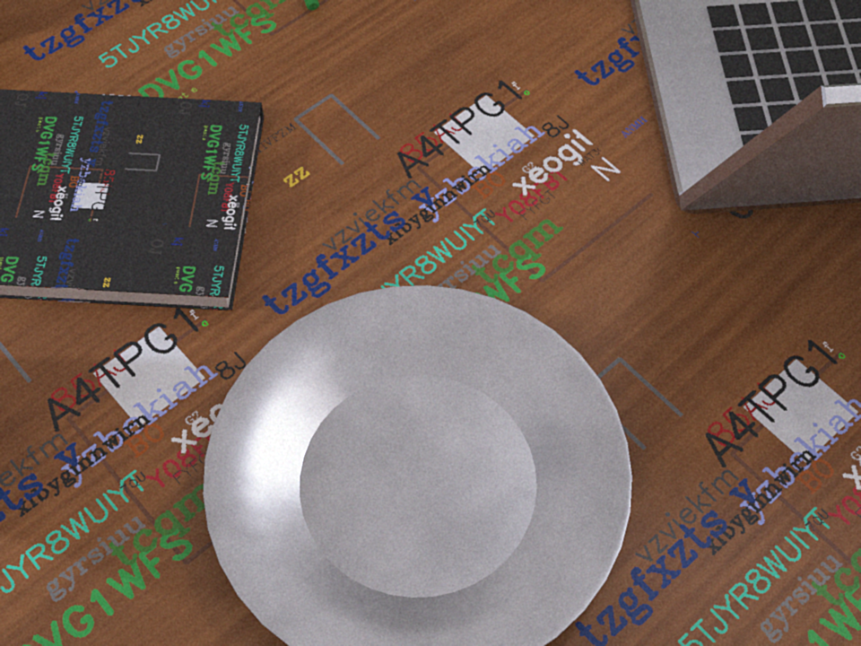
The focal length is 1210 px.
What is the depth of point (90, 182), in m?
0.644
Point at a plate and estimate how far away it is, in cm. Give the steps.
Position in the image: (417, 475)
Opposite edges: (204, 465), (630, 465)
Span in the image = 630 - 204 = 426 px
True span ~ 19.6 cm
Depth = focal length * true span / span in the image = 1210 * 19.6 / 426 = 55.7 cm
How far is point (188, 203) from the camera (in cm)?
63.8
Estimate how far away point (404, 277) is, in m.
0.632
